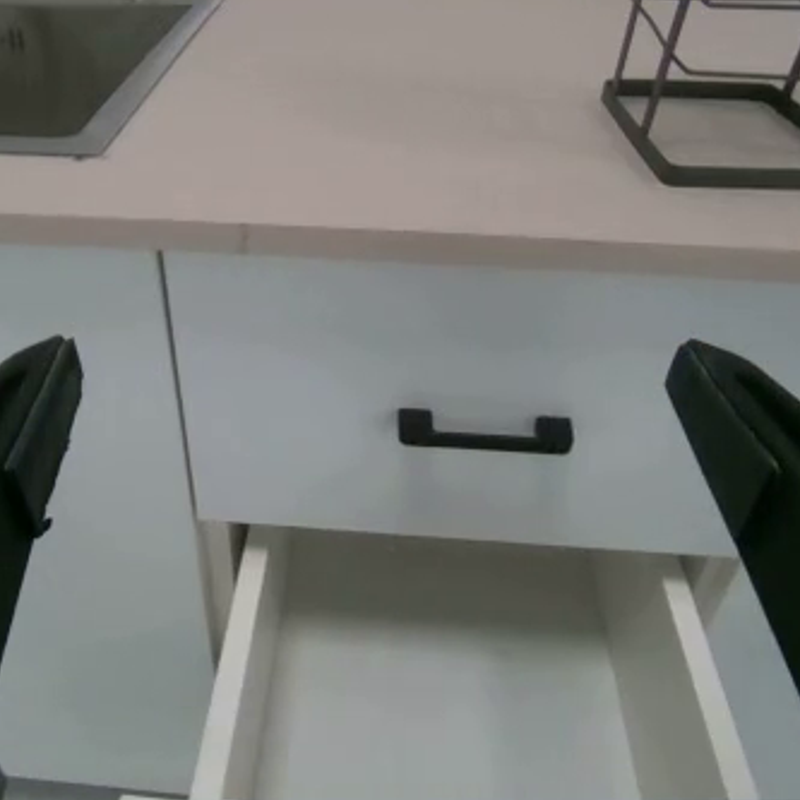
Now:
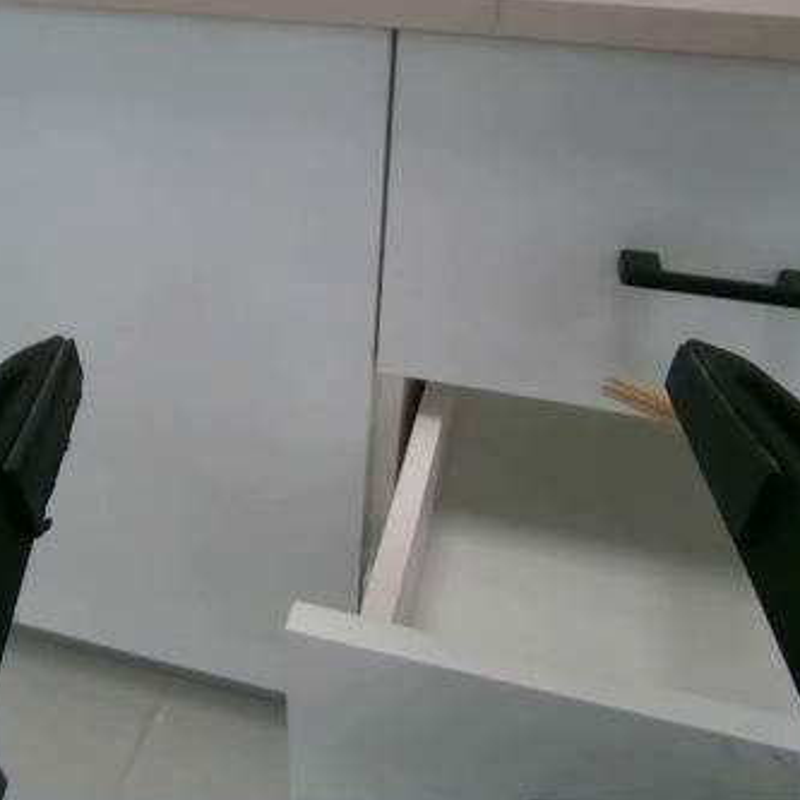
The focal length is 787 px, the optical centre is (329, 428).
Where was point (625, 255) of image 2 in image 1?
[402, 414]
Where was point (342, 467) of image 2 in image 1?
[182, 601]
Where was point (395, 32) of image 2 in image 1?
[159, 252]
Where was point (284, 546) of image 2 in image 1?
[141, 671]
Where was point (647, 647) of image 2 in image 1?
[482, 729]
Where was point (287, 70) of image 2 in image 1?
[61, 281]
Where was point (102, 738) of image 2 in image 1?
out of view
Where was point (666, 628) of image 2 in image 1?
[498, 706]
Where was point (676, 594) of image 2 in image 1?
[506, 670]
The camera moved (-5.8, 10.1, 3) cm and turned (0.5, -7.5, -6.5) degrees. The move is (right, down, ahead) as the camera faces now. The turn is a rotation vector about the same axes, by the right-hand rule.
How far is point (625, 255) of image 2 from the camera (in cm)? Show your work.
Match in image 1: (402, 414)
Lens distortion: small
With the camera's turn undone = (402, 414) rotated by (-0.5, 7.5, 6.5) degrees = (508, 435)
Disparity in y = 435 - 255 = 180 px
Pixels from centre = 435 - 428 = 7 px
Depth = (focal length · move down - pixels from centre · move ahead) / disparity = (787 · 10.1 - 7 · 3) / 180 = (7948.7 - 21) / 180 = 7927.7 / 180 = 44.0 cm
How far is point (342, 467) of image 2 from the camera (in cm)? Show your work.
Match in image 1: (182, 601)
Lens distortion: small
With the camera's turn undone = (182, 601) rotated by (-0.5, 7.5, 6.5) degrees = (268, 593)
Disparity in y = 593 - 467 = 126 px
Pixels from centre = 593 - 428 = 165 px
Depth = (focal length · move down - pixels from centre · move ahead) / disparity = (787 · 10.1 - 165 · 3) / 126 = (7948.7 - 495) / 126 = 7453.7 / 126 = 59.2 cm
